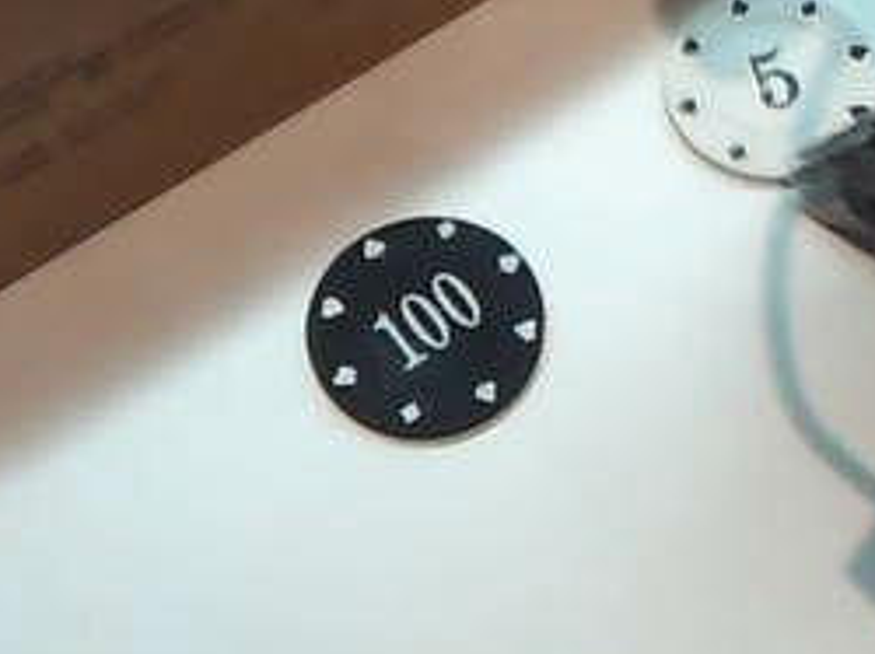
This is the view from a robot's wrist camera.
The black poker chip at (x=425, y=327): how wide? 3.8 centimeters.
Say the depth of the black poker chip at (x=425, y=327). 25.7 centimeters.
